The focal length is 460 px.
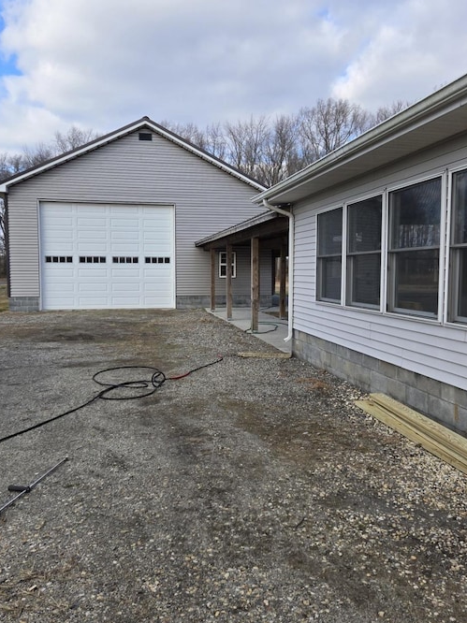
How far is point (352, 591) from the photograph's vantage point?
2161mm

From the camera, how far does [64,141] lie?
4178cm

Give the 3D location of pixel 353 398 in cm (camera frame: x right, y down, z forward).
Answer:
(140, 102, 542)

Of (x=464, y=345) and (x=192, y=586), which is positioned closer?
(x=192, y=586)

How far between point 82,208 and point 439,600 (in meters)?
16.3

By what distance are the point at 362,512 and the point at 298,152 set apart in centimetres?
3395

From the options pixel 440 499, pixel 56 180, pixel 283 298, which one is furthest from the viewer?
pixel 56 180

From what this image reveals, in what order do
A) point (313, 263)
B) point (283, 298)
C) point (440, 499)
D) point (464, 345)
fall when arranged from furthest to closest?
1. point (283, 298)
2. point (313, 263)
3. point (464, 345)
4. point (440, 499)

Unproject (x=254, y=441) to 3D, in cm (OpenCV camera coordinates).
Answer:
(18, 116, 416)

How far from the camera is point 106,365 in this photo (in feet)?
24.6

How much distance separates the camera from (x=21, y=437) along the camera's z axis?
425 centimetres

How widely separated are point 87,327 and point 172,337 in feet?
9.60

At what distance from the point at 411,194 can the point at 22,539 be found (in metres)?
4.35

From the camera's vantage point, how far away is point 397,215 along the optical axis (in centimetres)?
489

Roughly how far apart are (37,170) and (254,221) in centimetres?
979

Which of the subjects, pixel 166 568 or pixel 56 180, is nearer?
pixel 166 568

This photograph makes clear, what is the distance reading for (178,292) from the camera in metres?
17.1

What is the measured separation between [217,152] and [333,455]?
3640 centimetres

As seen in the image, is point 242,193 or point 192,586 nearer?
point 192,586

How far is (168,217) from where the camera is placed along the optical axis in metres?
17.0

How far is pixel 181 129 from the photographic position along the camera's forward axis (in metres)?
37.4

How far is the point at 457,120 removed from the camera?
3.54 meters

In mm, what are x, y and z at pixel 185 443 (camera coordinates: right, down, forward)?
(-421, 1165, 4089)
